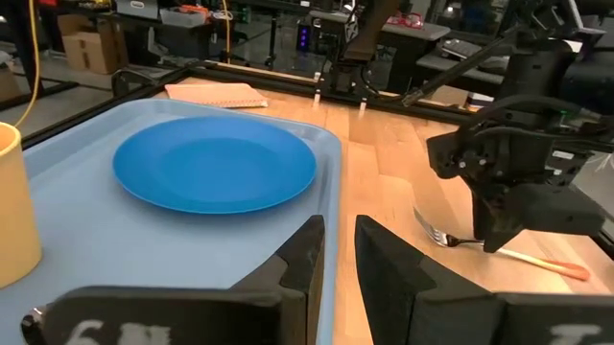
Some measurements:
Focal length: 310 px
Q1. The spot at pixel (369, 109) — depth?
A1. That's 734 mm.

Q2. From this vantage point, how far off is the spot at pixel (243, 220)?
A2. 336 mm from the camera.

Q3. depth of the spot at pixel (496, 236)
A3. 328 mm or so.

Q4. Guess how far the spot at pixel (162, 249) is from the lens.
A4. Close to 284 mm.

